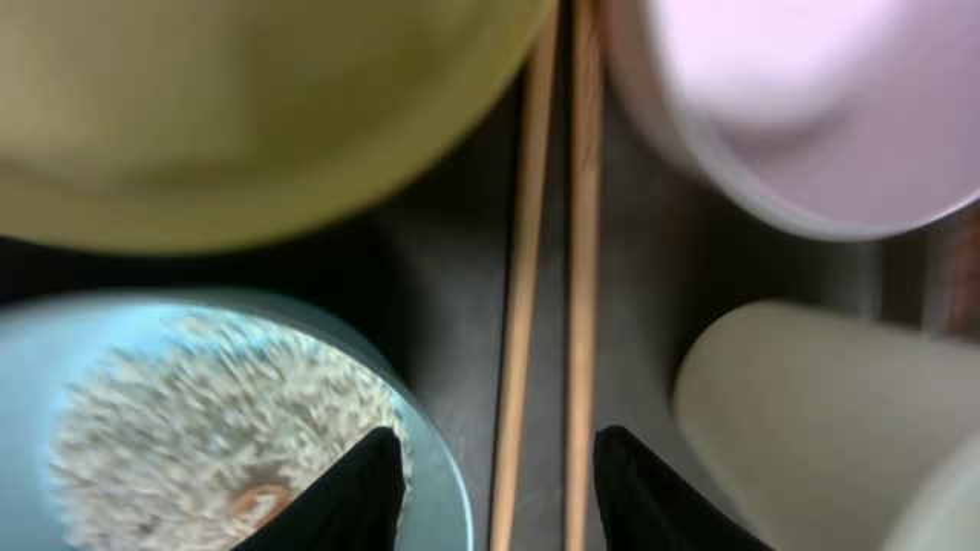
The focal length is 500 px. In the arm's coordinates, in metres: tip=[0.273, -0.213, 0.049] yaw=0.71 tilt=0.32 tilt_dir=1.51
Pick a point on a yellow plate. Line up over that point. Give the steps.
Yellow plate: at (400, 112)
Spot straight below the gripper: (449, 349)
Offset right in the picture ~ -0.013 m
Offset up in the picture ~ 0.066 m
Picture right, in the arm's axes = (cos(yaw), sin(yaw)) = (cos(0.71), sin(0.71)) = (0.758, 0.652)
Picture up, in the arm's axes = (-sin(yaw), cos(yaw)) = (-0.652, 0.758)
Move = offset right * picture right + offset up * picture up = -0.013 * (0.758, 0.652) + 0.066 * (-0.652, 0.758) = (-0.053, 0.042) m
Target = tip + move = (0.273, -0.213) + (-0.053, 0.042) = (0.220, -0.171) m
Length of the move = sqrt((-0.053)**2 + 0.042**2) = 0.068 m
Lined up already (within 0.02 m)? 0.068 >= 0.02, so no
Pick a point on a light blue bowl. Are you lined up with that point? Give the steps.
Light blue bowl: at (58, 331)
Spot straight below the gripper: (449, 349)
Offset right in the picture ~ -0.095 m
Offset up in the picture ~ 0.013 m
Picture right, in the arm's axes = (cos(yaw), sin(yaw)) = (cos(0.71), sin(0.71)) = (0.758, 0.652)
Picture up, in the arm's axes = (-sin(yaw), cos(yaw)) = (-0.652, 0.758)
Move = offset right * picture right + offset up * picture up = -0.095 * (0.758, 0.652) + 0.013 * (-0.652, 0.758) = (-0.080, -0.052) m
Target = tip + move = (0.273, -0.213) + (-0.080, -0.052) = (0.193, -0.265) m
Length of the move = sqrt((-0.080)**2 + (-0.052)**2) = 0.095 m
Lined up (within 0.02 m)? 0.095 >= 0.02, so no
